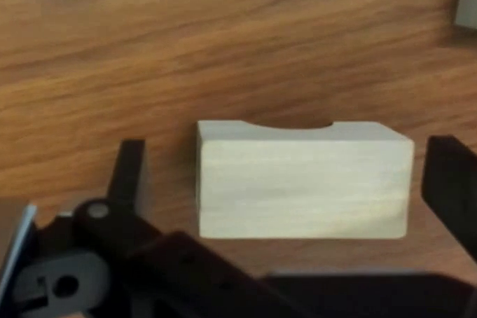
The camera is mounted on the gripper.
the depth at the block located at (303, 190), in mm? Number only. 154
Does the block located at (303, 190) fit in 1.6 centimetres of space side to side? Nope
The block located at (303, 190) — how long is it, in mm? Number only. 64
